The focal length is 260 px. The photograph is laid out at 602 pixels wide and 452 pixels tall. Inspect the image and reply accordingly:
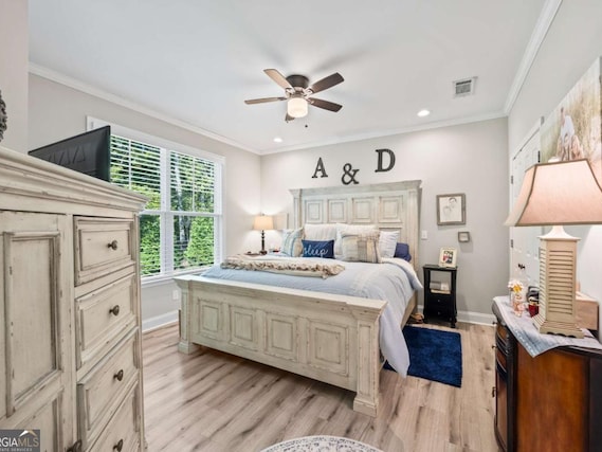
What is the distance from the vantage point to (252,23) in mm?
1869

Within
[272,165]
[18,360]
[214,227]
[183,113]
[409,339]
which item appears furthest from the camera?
[272,165]

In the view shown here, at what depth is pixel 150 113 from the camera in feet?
10.8

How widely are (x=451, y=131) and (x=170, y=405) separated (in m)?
4.20

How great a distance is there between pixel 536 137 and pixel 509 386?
5.83ft

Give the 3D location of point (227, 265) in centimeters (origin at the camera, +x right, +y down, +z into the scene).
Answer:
(-74, 40, 274)

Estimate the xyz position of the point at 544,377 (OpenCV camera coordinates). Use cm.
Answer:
(96, 60, 101)

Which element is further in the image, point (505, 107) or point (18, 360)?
point (505, 107)

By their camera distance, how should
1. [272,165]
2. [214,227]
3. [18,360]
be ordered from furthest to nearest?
[272,165] > [214,227] > [18,360]

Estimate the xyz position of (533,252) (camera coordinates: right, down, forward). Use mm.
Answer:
(1816, 205, 1992)

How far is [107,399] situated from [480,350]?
3.01 m

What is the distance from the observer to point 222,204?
4.28 metres

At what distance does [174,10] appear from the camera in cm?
177

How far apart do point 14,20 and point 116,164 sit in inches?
85.3

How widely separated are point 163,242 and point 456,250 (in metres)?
3.84

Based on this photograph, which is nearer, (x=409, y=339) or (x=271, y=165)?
(x=409, y=339)

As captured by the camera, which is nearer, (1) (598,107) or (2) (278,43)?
(1) (598,107)

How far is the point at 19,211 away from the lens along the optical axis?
53 cm

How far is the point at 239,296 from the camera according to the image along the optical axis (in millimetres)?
2310

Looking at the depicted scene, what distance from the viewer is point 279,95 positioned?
2.97m

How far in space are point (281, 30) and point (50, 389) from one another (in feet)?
7.38

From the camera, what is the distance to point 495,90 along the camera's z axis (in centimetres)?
270

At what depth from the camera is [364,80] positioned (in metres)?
2.58
